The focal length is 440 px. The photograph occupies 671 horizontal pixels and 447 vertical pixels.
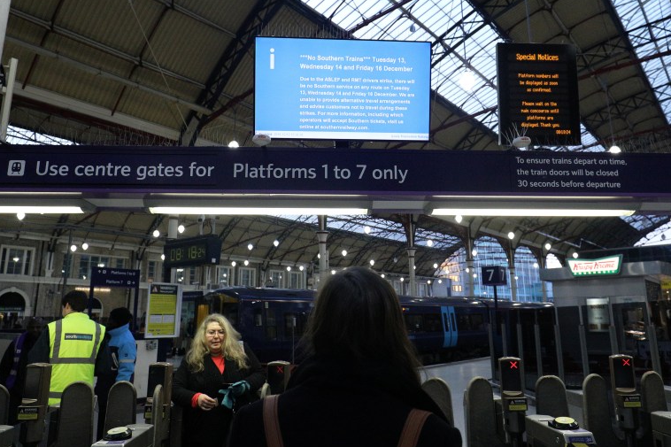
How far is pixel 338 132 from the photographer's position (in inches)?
158

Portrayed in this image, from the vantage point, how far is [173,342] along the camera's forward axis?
16170 mm

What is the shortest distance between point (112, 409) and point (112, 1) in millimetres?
13641

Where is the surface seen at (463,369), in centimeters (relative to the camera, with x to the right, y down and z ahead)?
(323, 369, 1098)

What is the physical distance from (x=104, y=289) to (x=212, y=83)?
19945 millimetres

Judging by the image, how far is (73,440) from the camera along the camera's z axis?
363 centimetres

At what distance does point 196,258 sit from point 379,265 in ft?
121

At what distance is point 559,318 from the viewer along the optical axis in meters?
8.63

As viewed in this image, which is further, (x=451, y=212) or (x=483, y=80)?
(x=483, y=80)

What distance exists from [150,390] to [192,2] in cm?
1347

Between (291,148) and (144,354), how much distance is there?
6783 millimetres

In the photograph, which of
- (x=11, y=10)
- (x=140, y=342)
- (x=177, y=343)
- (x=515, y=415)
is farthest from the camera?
(x=177, y=343)

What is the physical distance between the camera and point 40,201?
141 inches

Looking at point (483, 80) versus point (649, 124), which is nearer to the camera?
point (483, 80)

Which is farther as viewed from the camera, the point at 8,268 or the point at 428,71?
the point at 8,268

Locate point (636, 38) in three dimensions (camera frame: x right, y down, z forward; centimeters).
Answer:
(1218, -745, 1806)

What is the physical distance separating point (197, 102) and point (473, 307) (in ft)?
45.8

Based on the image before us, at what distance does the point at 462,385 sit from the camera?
8525mm

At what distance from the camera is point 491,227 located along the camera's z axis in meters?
32.4

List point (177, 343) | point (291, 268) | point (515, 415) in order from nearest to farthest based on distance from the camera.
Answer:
point (515, 415)
point (177, 343)
point (291, 268)

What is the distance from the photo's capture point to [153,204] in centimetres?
367

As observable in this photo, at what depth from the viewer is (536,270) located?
48.1 m

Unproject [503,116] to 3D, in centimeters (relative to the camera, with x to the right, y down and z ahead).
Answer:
(181, -115, 482)
